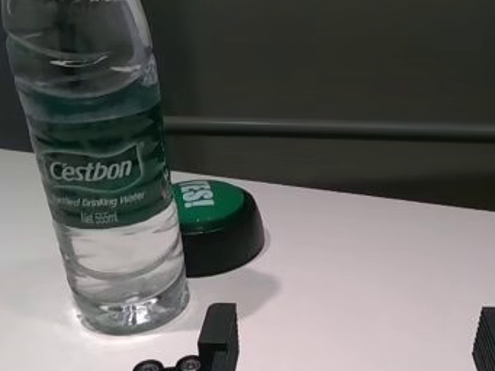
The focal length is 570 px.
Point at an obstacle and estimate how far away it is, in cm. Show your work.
Location: (96, 131)
Edge pixels: (27, 125), (160, 98)
Span in the image = √((160 - 27)² + (125 - 98)²) = 136 px
Physical span ≈ 5.9 cm
Depth = focal length · physical span / span in the image = 570 · 5.9 / 136 = 24.7 cm
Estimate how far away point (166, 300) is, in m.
0.31
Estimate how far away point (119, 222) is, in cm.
27.4
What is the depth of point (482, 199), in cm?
96.0
